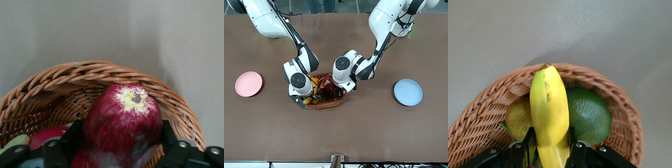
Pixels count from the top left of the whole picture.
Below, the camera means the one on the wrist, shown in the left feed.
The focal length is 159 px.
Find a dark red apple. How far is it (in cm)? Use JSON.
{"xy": [123, 119], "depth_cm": 11.7}
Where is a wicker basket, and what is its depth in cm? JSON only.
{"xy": [123, 74], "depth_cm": 14.1}
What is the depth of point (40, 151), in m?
0.108
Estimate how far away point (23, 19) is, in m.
0.185
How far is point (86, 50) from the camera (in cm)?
19.9
